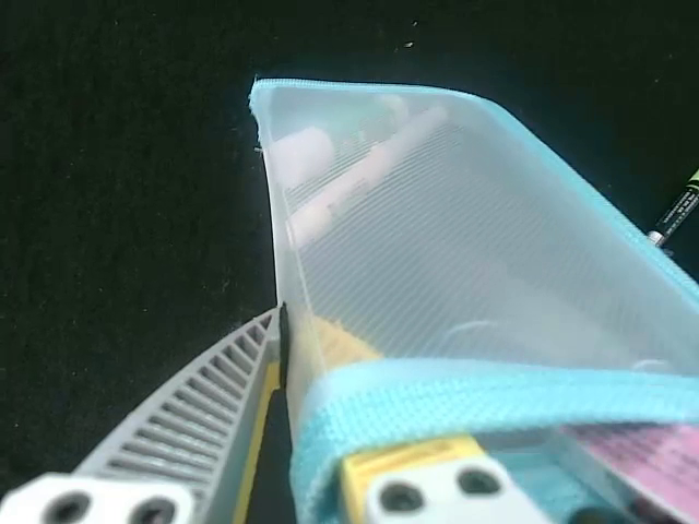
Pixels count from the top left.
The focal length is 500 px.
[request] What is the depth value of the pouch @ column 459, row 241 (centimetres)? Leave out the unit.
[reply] 22.0
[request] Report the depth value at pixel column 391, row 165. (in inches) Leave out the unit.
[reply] 9.8
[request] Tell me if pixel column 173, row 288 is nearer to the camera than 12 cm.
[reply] No
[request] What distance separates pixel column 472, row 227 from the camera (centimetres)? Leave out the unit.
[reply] 22.5
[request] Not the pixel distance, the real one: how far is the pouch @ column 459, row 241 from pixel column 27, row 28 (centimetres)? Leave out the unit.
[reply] 24.3
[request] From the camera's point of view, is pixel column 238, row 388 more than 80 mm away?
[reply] Yes
